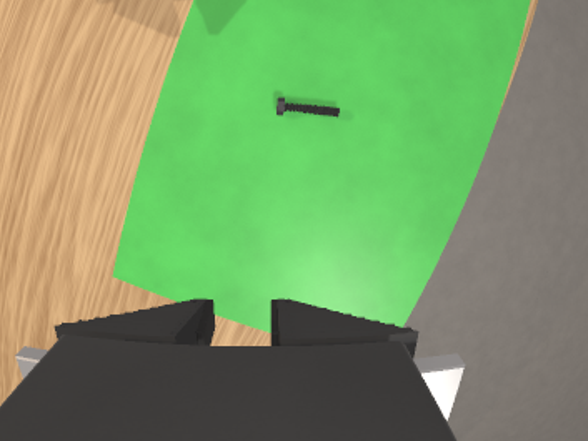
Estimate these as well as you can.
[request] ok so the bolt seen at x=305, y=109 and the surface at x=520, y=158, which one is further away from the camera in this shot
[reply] the surface at x=520, y=158
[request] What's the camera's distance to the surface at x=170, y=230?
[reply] 306 mm
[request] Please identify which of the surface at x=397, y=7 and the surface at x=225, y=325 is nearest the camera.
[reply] the surface at x=397, y=7
